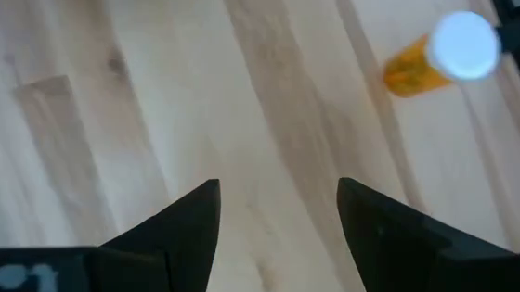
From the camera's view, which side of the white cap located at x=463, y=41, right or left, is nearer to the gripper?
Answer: left
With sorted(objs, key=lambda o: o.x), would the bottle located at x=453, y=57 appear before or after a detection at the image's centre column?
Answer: after
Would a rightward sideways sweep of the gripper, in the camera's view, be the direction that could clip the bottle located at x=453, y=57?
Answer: yes
